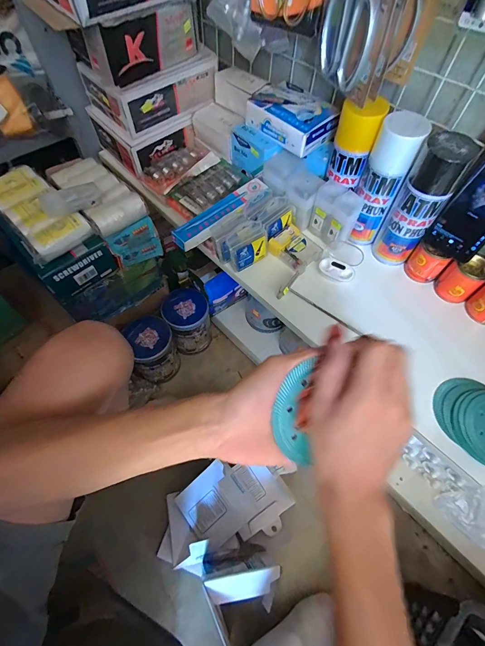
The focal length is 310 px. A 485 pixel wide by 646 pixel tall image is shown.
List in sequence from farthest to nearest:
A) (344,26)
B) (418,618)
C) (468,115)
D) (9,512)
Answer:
(418,618) > (468,115) > (344,26) > (9,512)

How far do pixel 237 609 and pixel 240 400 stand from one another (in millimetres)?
580

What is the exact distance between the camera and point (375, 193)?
1.579 feet

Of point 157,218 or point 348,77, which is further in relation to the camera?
point 157,218

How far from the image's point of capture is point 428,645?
45.7 centimetres

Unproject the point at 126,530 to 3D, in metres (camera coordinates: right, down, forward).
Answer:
(-0.242, 0.432, 0.637)

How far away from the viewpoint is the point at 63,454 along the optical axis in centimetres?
25.0

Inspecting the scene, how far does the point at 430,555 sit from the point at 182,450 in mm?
703

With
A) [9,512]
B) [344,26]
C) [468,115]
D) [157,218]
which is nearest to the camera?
[9,512]

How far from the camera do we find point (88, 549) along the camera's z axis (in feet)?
2.012

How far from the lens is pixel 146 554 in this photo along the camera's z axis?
62.3 centimetres

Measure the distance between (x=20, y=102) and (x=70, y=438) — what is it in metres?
0.637

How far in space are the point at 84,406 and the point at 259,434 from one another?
0.177 metres

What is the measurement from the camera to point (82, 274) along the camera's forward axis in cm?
54.6

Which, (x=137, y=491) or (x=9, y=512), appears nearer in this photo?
(x=9, y=512)

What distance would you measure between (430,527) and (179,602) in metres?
0.525

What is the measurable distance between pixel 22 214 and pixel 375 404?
598 millimetres

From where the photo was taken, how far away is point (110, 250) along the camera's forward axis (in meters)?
0.553

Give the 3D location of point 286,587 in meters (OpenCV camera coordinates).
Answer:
(0.086, 0.518, 0.599)

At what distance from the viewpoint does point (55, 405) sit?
297 millimetres

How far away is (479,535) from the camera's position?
14.56 inches

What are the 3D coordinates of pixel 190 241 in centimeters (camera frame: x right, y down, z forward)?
(-8.8, -13.8, 51.8)
